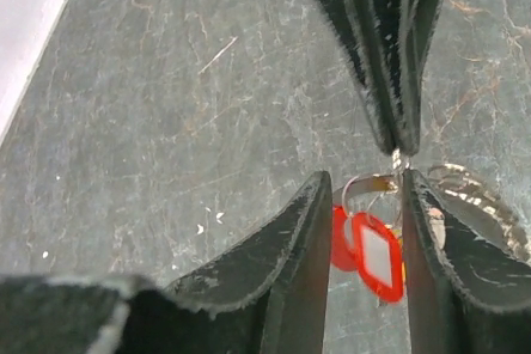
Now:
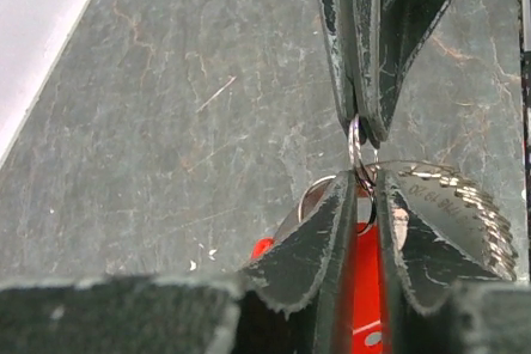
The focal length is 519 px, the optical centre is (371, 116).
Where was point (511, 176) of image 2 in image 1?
[522, 132]
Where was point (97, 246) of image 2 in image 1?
[104, 212]
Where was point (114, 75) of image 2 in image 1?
[113, 39]
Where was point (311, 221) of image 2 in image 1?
on the gripper
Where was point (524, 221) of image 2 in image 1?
out of view
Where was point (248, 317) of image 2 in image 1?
on the gripper
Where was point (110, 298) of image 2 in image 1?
on the gripper
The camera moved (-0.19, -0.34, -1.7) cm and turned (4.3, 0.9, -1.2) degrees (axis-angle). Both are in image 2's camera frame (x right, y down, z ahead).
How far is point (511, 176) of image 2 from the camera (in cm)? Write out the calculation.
Same point in image 1: (522, 132)
Lens distortion: small
With the camera's turn undone = (522, 132) rotated by (-4.3, -0.9, 1.2) degrees = (513, 174)
Parallax in x = 513 − 511 = 2 px, too small to triangulate
Depth by eye ≈ 52.1 cm
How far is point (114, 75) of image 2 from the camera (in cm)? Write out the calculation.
Same point in image 1: (113, 39)
Lens distortion: small
With the camera's turn undone = (113, 39) rotated by (-4.3, -0.9, 1.2) degrees = (106, 73)
Parallax in x = 106 − 114 = -8 px, too small to triangulate
Depth by eye ≈ 75.4 cm
